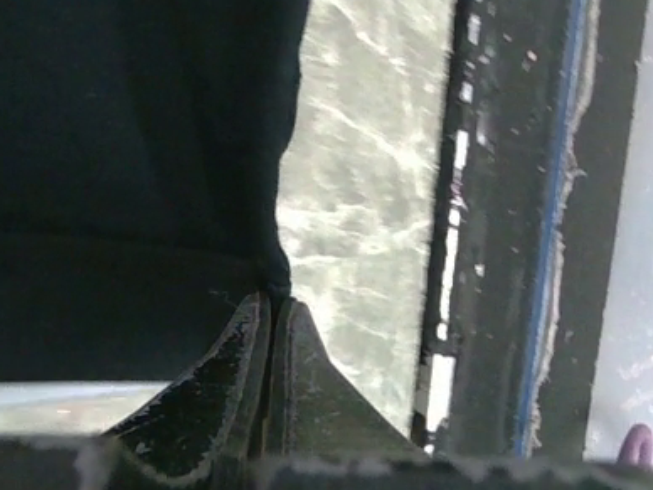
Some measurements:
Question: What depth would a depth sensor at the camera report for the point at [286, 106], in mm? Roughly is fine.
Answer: approx. 185 mm

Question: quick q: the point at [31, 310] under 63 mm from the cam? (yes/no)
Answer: no

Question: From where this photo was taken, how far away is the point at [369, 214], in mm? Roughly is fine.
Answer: approx. 233 mm

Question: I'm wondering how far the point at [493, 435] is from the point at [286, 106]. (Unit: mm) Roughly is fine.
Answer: approx. 185 mm

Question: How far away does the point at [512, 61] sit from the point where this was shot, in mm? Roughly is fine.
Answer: approx. 264 mm

